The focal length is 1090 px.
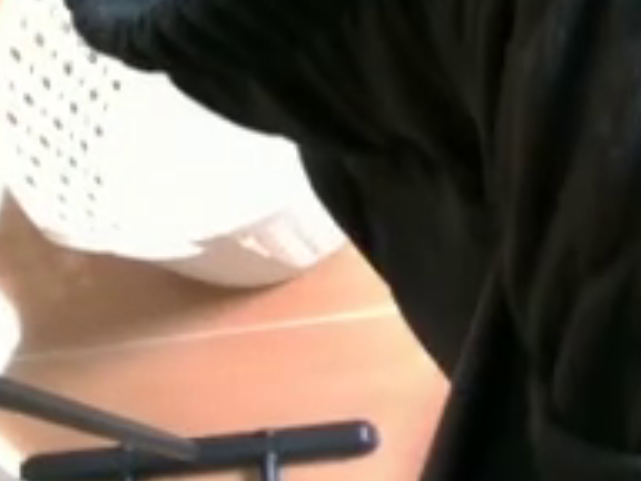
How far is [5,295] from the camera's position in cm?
145.2

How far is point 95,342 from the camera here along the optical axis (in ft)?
4.649

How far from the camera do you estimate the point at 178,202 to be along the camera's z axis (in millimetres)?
1413

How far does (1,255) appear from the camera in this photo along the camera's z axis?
146.1cm

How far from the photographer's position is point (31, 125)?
128.0cm

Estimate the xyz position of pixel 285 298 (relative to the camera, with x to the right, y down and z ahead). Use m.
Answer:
(-0.035, 0.074, 1.393)

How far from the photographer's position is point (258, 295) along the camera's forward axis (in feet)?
4.593

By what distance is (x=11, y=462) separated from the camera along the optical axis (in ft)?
4.483

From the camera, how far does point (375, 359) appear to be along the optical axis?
1.350 m

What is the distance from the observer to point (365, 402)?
1.334 metres
